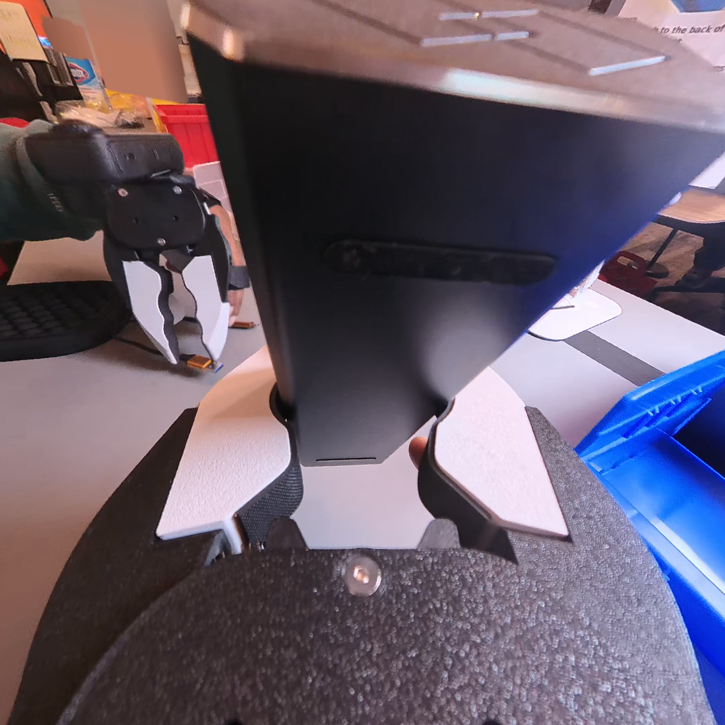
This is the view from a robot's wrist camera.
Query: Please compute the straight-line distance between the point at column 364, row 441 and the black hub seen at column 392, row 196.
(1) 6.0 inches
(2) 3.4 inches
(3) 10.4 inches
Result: 2
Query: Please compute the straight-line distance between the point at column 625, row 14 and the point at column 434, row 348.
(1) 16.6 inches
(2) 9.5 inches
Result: 1
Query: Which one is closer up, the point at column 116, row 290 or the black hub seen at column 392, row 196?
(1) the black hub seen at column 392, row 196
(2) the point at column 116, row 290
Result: 1
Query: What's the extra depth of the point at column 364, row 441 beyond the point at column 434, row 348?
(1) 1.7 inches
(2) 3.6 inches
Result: 1
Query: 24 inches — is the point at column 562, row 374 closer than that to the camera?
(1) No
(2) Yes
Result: 2
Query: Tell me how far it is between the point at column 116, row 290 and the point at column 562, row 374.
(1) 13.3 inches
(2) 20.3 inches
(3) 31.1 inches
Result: 2
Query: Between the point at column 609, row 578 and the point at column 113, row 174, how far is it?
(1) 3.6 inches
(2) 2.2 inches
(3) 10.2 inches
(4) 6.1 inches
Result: 3
